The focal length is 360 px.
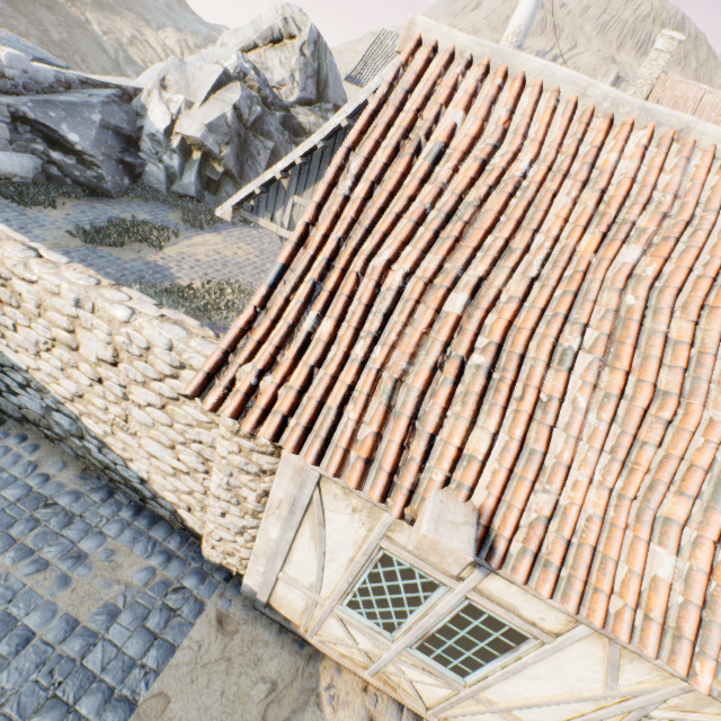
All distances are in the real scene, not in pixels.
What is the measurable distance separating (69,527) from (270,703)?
315 centimetres

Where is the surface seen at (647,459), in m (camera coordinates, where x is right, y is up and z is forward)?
(2.11, -0.73, 2.66)

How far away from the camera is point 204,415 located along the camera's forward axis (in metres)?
3.54

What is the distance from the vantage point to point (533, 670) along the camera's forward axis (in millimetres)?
3068

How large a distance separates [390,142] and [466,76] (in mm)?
1143

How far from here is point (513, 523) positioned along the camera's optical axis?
8.45ft

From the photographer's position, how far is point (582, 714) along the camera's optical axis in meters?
3.08

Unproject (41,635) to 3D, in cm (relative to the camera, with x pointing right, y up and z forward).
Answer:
(-325, -280, 366)

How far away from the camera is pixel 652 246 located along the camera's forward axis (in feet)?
10.2

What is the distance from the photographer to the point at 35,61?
14.8 m

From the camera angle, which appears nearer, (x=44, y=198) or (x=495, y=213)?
(x=495, y=213)

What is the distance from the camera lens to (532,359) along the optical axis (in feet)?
9.53

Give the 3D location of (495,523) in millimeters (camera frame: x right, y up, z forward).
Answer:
(982, -1187, 2629)

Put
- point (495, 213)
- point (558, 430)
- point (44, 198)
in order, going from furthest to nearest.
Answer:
1. point (44, 198)
2. point (495, 213)
3. point (558, 430)

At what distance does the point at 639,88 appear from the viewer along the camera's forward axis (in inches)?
966

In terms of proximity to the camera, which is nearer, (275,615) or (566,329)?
(566,329)

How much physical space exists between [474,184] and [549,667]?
4.19 meters

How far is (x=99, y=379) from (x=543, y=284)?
460 centimetres

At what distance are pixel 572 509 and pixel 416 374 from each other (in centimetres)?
148

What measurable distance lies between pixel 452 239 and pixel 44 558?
222 inches

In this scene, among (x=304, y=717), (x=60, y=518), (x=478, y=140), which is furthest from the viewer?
(x=60, y=518)

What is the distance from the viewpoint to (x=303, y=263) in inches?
123

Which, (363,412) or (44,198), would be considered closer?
(363,412)
